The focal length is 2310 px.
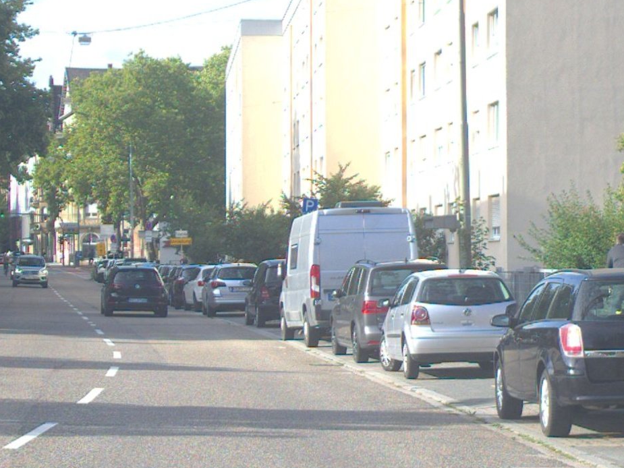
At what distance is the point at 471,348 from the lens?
30988mm

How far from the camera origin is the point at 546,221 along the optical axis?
66.7m

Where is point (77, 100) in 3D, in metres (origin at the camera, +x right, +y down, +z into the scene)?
(-7.47, -4.25, 73.64)

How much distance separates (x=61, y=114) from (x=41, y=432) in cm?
5415

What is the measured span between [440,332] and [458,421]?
8041mm

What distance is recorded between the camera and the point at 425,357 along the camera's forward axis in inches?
1235

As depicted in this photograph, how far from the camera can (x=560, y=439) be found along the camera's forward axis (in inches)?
812

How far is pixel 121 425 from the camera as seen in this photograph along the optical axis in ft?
70.0

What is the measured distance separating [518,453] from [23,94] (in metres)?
54.8

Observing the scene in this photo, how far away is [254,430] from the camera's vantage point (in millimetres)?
21005

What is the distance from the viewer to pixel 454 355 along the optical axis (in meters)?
31.0

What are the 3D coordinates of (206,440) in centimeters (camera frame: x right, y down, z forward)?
(-90, 175, 1971)

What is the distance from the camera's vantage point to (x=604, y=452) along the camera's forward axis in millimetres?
18920

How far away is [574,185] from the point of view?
66.8 m

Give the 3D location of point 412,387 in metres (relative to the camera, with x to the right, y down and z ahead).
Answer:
(1.28, 1.94, 29.51)
